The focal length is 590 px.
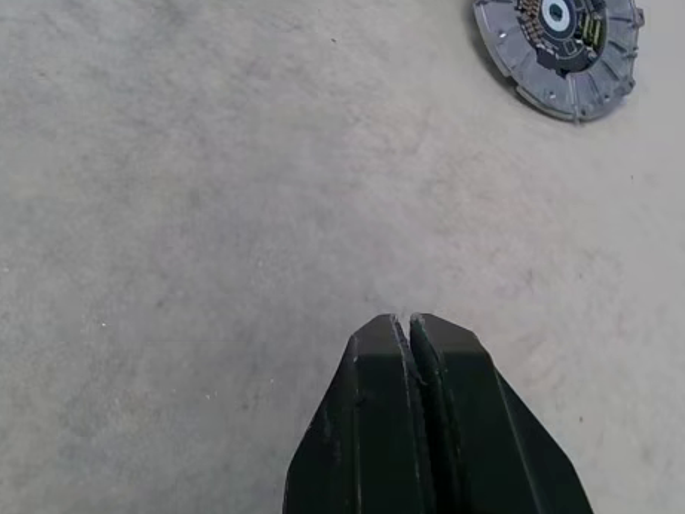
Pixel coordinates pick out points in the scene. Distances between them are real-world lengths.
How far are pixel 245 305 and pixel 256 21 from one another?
89mm

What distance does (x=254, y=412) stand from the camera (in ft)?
0.42

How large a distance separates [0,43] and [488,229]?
140mm

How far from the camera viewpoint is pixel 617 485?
0.536 ft

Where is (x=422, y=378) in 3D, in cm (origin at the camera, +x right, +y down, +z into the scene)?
(1.0, 1.6, 7.5)

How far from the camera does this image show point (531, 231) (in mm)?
191

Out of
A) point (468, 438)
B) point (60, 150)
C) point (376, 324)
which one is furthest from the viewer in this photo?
point (60, 150)

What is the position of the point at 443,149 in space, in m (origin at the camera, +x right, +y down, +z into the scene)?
(0.032, -0.034, 0.187)

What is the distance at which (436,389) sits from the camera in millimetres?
70

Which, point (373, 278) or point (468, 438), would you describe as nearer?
point (468, 438)

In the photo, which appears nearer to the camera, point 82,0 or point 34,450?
point 34,450

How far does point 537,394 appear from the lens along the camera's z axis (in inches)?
6.44

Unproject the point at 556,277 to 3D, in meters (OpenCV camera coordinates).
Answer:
(0.068, 0.006, 0.187)

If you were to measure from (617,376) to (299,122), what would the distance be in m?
0.12

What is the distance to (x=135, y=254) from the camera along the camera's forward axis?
0.431 ft

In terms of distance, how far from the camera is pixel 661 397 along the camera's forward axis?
18.7cm

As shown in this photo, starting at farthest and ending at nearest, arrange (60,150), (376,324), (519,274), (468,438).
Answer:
(519,274), (60,150), (376,324), (468,438)

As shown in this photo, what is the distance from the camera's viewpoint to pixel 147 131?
0.476 feet

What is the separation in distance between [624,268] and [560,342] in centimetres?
4.8

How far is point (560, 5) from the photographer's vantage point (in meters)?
0.22

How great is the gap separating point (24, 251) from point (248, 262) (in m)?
0.05

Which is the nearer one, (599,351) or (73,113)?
(73,113)

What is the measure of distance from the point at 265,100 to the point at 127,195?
5.0 cm
